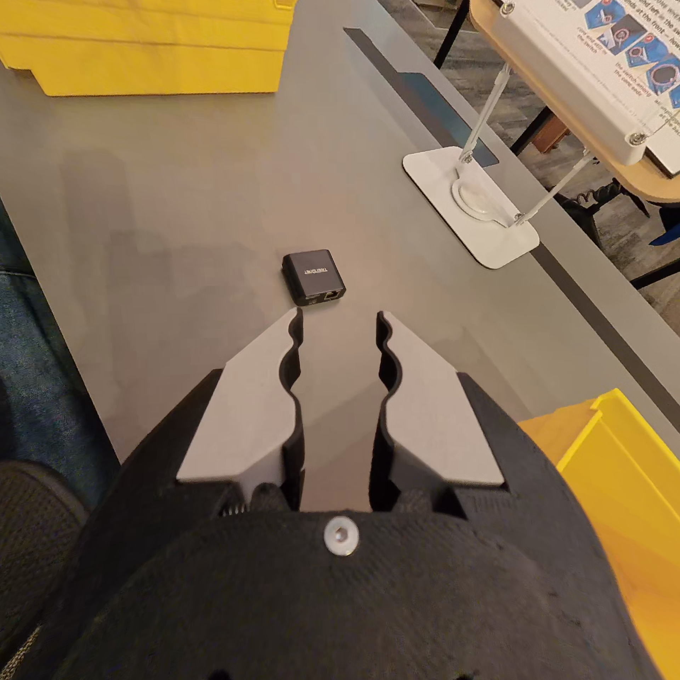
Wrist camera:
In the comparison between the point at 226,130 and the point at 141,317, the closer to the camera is the point at 141,317.
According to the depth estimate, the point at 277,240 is 12 in from the camera.
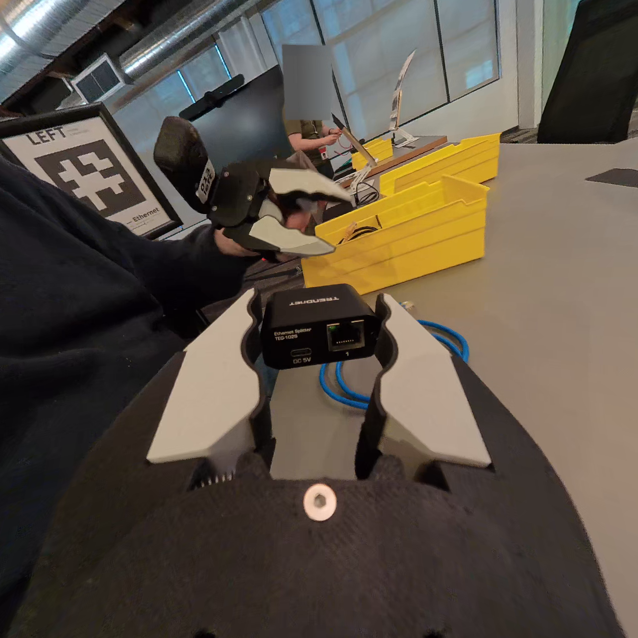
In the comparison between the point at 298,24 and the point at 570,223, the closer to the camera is the point at 570,223.
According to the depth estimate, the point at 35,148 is 23 in from the camera.
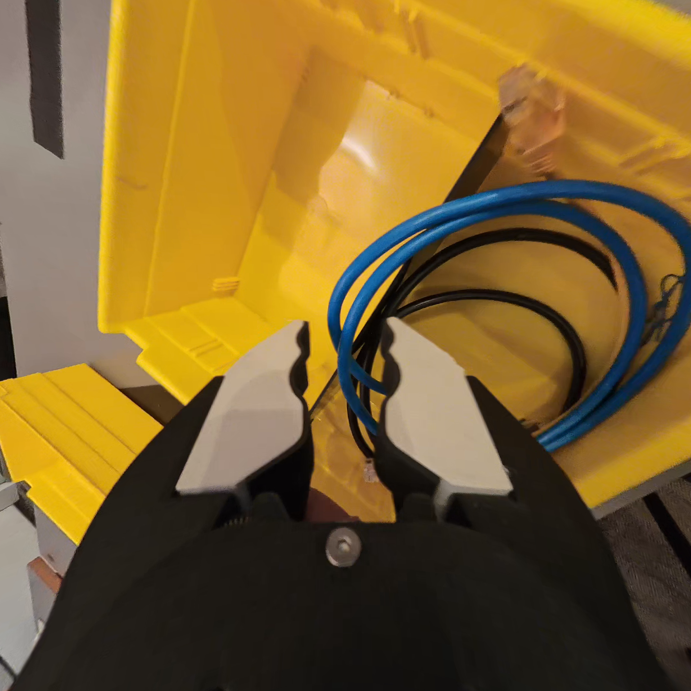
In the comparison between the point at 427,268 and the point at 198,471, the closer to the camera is the point at 198,471.
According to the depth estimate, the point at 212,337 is 9 in from the camera.
